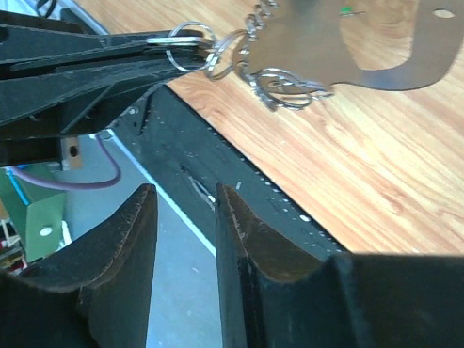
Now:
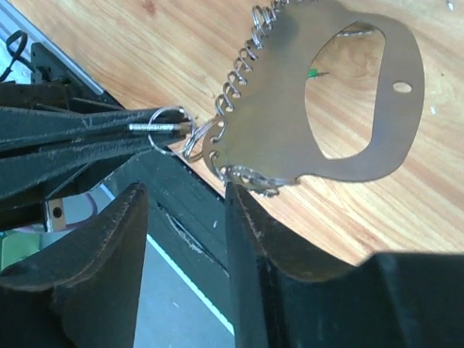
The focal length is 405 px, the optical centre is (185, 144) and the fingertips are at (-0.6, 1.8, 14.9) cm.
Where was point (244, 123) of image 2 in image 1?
[275, 39]
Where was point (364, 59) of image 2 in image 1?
[400, 4]
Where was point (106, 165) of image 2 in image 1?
[125, 98]
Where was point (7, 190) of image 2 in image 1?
[23, 110]
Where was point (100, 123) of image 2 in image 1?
[118, 44]
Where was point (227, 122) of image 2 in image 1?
[257, 38]
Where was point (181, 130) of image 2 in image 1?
[203, 45]
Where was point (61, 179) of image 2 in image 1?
[78, 106]
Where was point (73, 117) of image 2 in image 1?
[91, 37]
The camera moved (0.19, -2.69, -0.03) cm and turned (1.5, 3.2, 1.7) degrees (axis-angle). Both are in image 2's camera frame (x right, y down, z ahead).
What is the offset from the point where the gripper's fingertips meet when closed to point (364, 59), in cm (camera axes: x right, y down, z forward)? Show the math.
In image 1: (400, 4)
Lens distortion: small
With the camera's turn undone = (400, 4) rotated by (-1.5, -3.2, -1.7) degrees = (366, 14)
Parallax in y = 14 − 59 = -45 px
Pixels from centre = 14 − 144 = -130 px
Depth = (focal length × move down − pixels from centre × move ahead) ÷ parallax = (405 × (-2.69) − (-130) × (-0.03)) ÷ (-45) = (-1089.45 − 3.9) ÷ (-45) = -1093.35 ÷ (-45) = 24.3 cm
Right of the camera = (x − centre x) × depth ÷ focal length = (364 − 185) × 24.3 ÷ 405 = 10.7 cm
Down from the camera = (y − centre y) × depth ÷ focal length = (59 − 144) × 24.3 ÷ 405 = -5.1 cm
From the fingertips = (right, down, depth) − fingertips = (10.7, -5.1, 24.3) − (-0.6, 1.8, 14.9) = (11.3, -6.9, 9.4) cm
Is that point where the fingertips would close? no
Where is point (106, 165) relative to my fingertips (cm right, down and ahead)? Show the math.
In image 1: (125, 98)
Lens distortion: small
With the camera's turn undone = (125, 98) rotated by (-1.5, -3.2, -1.7) degrees = (101, 110)
Parallax in y = 110 − 165 = -55 px
Pixels from centre = 110 − 144 = -34 px
Depth = (focal length × move down − pixels from centre × move ahead) ÷ parallax = (405 × (-2.69) − (-34) × (-0.03)) ÷ (-55) = (-1089.45 − 1.02) ÷ (-55) = -1090.47 ÷ (-55) = 19.8 cm
Right of the camera = (x − centre x) × depth ÷ focal length = (106 − 185) × 19.8 ÷ 405 = -3.9 cm
Down from the camera = (y − centre y) × depth ÷ focal length = (165 − 144) × 19.8 ÷ 405 = 1.0 cm
From the fingertips = (right, down, depth) − fingertips = (-3.9, 1.0, 19.8) − (-0.6, 1.8, 14.9) = (-3.3, -0.8, 4.9) cm
Is that point where the fingertips would close? no
